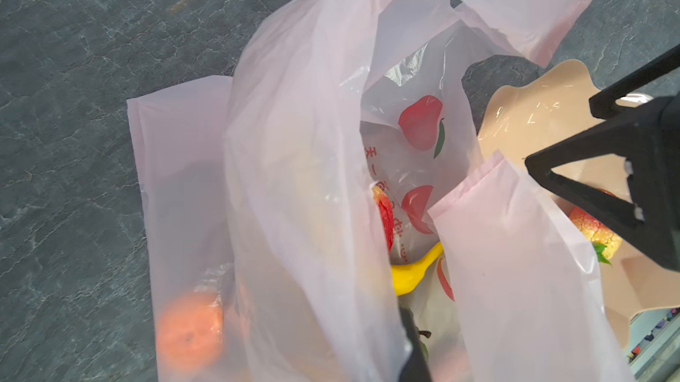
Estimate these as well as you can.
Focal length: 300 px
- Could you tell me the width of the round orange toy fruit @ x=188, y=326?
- About 5.7 centimeters.
